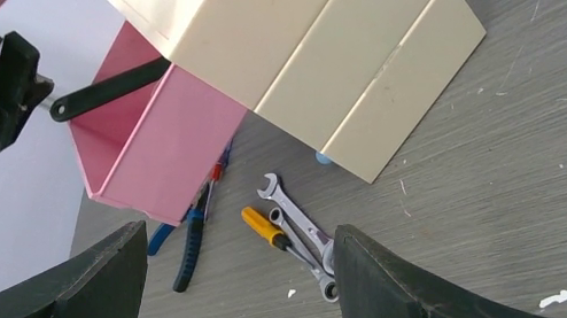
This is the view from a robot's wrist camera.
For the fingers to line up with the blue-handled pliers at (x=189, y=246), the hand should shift three inches left.
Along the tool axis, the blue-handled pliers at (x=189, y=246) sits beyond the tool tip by nine inches.
